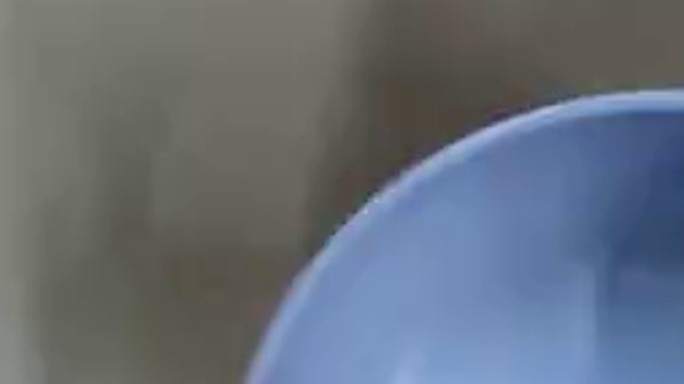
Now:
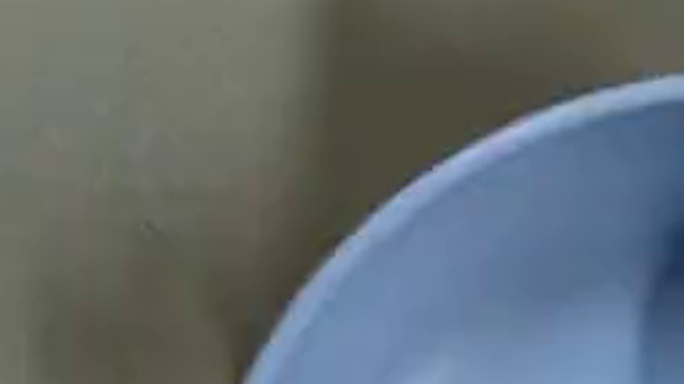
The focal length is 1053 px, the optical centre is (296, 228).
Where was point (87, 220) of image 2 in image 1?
[105, 241]
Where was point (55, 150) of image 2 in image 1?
[76, 184]
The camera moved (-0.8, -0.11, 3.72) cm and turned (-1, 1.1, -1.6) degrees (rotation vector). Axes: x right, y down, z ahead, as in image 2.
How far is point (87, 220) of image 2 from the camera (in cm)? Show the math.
Match in image 1: (105, 241)
Lens distortion: small
Without the rotation = (105, 241) rotated by (1, -1.1, 1.6) degrees = (84, 217)
Parallax in x = 84 − 87 = -3 px, too small to triangulate
Estimated depth ≈ 18.5 cm
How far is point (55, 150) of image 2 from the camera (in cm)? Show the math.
Match in image 1: (76, 184)
Lens distortion: small
Without the rotation = (76, 184) rotated by (1, -1.1, 1.6) degrees = (56, 159)
Parallax in y = 159 − 150 = 9 px, too small to triangulate
Estimated depth ≈ 18.3 cm
